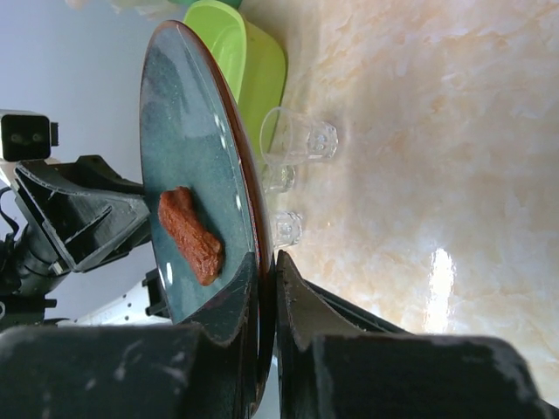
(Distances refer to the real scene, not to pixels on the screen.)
How far is it from pixel [500, 115] over to pixel [183, 158]?
22.9 centimetres.
I'm wondering how far pixel [183, 244] is from pixel [537, 24].
27.4 centimetres.
Pixel [332, 230] is how far from the camera?
40.4 centimetres.
Is it the case that pixel [232, 24] lies farther from the camera than pixel [163, 64]? (Y/N)
Y.
Is it more than 50 centimetres from the camera to pixel [500, 115]? (Y/N)
N.
How far is pixel [163, 64] to pixel [332, 230]?
26.7 centimetres.
So how far away from us is pixel [183, 244] in this picture?
20.1 centimetres.
Tell me how far into the scene pixel [537, 24] sits, measured from the camera.
22.9 centimetres.
